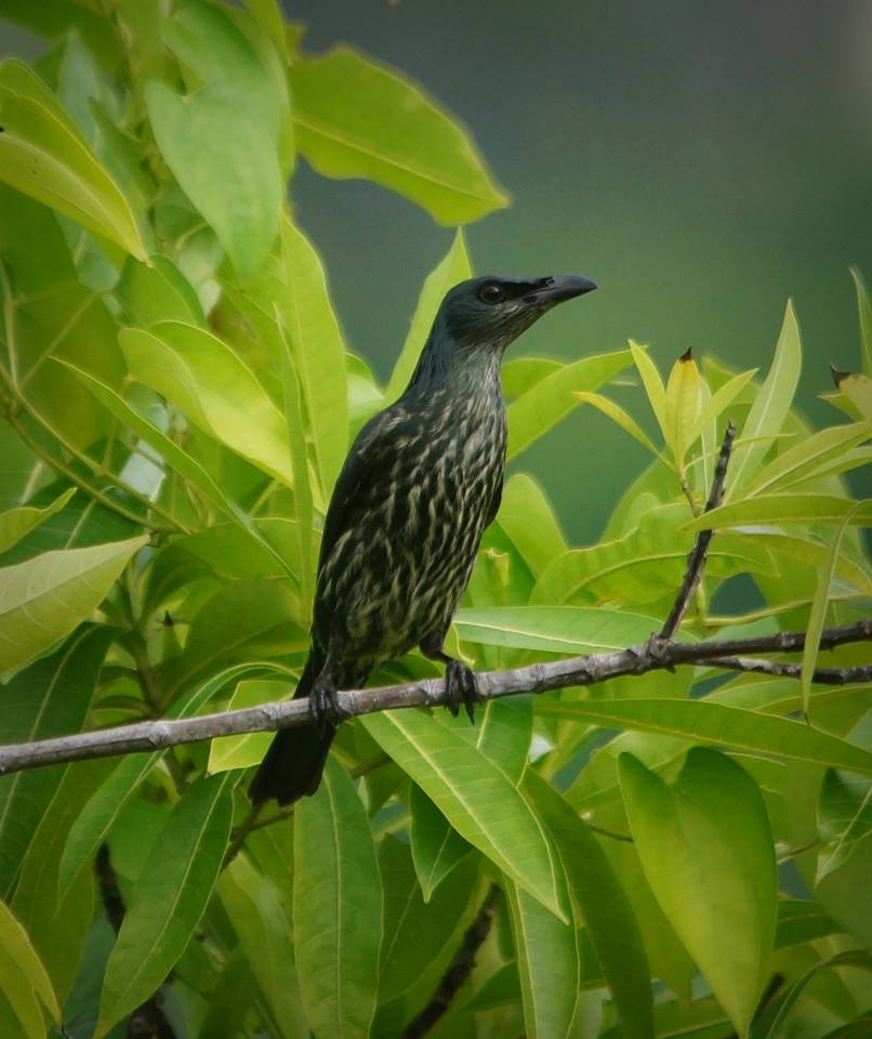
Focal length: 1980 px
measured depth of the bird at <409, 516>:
27.5 inches
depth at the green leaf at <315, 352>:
24.2 inches
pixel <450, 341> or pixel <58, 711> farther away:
pixel <450, 341>
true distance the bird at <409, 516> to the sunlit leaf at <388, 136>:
5.2 inches
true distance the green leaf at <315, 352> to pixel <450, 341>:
4.8 inches
